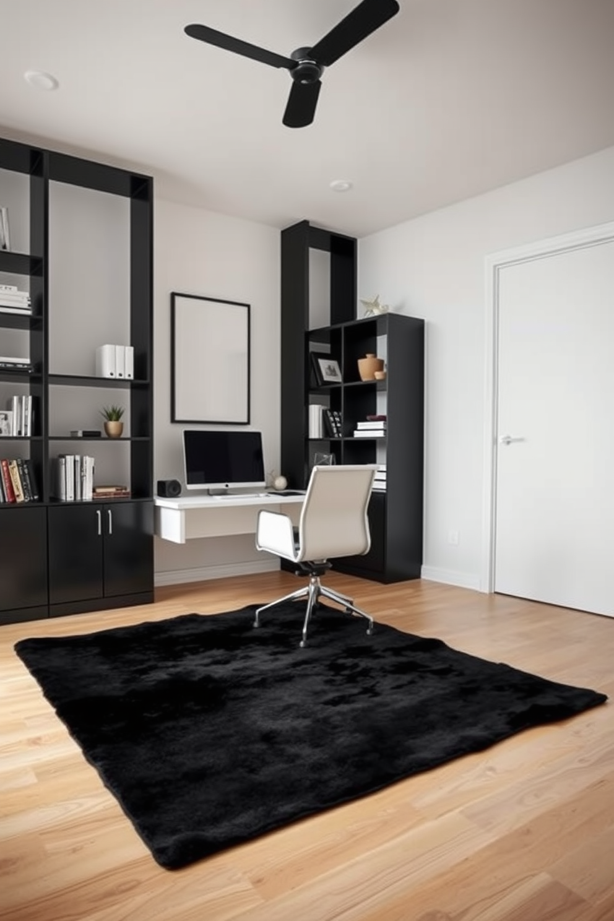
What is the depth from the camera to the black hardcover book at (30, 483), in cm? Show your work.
Edges: (27, 459), (34, 502)
True size parallel to the image plane ~ 25.4 cm
Size in the image = sqrt((34 - 27)**2 + (502 - 459)**2) = 44 px
Focal length ~ 640 px
Distance from the camera = focal length * true size / size in the image = 640 * 25.4 / 44 = 369.5 cm
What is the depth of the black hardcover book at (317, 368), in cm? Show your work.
Edges: (312, 352), (319, 387)
True size parallel to the image plane ~ 28.6 cm
Size in the image = sqrt((319 - 312)**2 + (387 - 352)**2) = 36 px
Distance from the camera = focal length * true size / size in the image = 640 * 28.6 / 36 = 508.4 cm
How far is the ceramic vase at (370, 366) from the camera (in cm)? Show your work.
Edges: (370, 353), (370, 381)
True size parallel to the image plane ~ 21.2 cm
Size in the image = 381 - 353 = 28 px
Distance from the camera = focal length * true size / size in the image = 640 * 21.2 / 28 = 484.6 cm
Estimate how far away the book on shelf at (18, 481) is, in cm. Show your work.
Edges: (14, 459), (20, 503)
True size parallel to the image plane ~ 25.6 cm
Size in the image = sqrt((20 - 14)**2 + (503 - 459)**2) = 44 px
Distance from the camera = focal length * true size / size in the image = 640 * 25.6 / 44 = 372.4 cm
